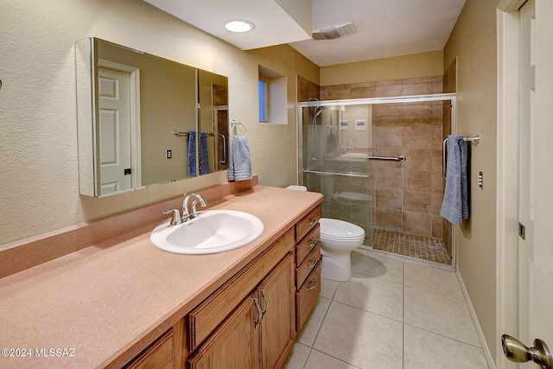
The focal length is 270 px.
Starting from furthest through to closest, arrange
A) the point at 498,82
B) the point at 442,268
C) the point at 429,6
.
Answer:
the point at 442,268, the point at 429,6, the point at 498,82

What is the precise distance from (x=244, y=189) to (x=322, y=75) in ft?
7.85

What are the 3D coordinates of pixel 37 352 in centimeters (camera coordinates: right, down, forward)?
(-51, 36, 58)

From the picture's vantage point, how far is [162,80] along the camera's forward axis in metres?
1.38

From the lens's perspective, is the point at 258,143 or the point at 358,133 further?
the point at 358,133

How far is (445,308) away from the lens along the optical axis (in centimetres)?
196

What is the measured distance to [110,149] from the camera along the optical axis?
1.16 metres

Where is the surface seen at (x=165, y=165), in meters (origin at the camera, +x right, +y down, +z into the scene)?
(-0.59, -0.10, 1.43)

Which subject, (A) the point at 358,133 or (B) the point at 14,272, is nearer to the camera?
(B) the point at 14,272

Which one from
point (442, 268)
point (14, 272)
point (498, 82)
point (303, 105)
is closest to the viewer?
point (14, 272)

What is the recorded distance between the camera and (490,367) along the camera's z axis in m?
1.45

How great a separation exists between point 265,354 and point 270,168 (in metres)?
1.59

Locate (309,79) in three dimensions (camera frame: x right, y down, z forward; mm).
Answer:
(410, -1289, 3334)

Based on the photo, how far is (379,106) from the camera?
332cm

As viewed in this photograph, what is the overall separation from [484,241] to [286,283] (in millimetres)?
1181

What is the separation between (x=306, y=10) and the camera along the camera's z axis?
1.71 meters

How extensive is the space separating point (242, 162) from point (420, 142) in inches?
91.4

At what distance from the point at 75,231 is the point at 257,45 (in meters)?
1.59

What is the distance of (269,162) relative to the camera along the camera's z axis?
249 cm

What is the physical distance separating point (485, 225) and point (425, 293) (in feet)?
2.83

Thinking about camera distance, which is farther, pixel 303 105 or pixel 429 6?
pixel 303 105

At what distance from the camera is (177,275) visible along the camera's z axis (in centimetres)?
88

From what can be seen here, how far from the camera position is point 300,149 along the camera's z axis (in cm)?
309
